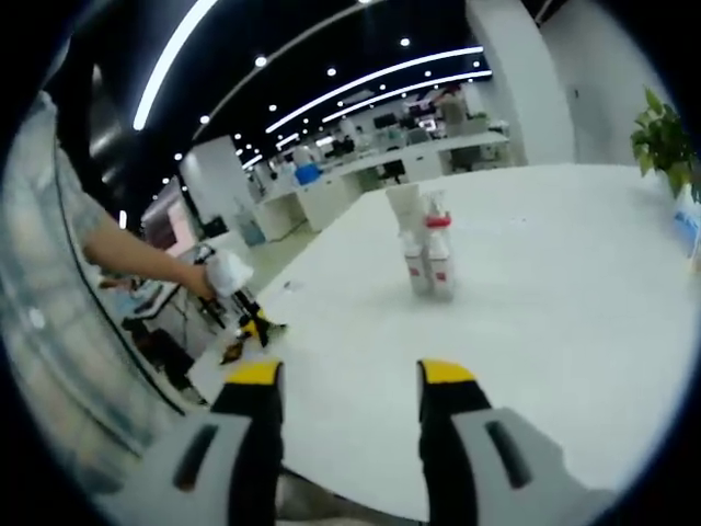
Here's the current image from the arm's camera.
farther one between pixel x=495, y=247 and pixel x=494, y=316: pixel x=495, y=247
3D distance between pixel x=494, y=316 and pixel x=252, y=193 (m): 4.15
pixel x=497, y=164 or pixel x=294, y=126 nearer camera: pixel x=497, y=164
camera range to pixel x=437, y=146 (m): 2.28
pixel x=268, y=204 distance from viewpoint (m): 3.52
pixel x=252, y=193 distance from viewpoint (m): 3.70
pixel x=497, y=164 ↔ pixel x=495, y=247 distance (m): 3.59
